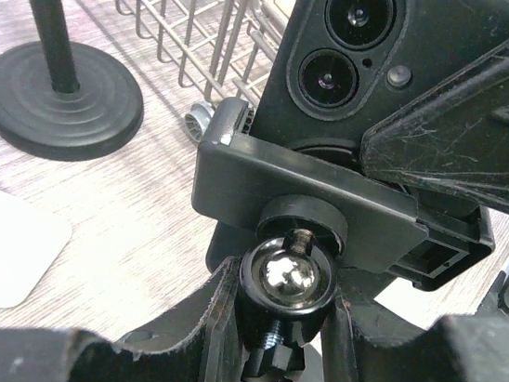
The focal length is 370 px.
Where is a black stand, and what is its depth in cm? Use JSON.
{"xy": [54, 113], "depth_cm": 26.8}
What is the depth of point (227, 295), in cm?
10.5
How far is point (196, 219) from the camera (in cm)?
29.2
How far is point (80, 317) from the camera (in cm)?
23.5
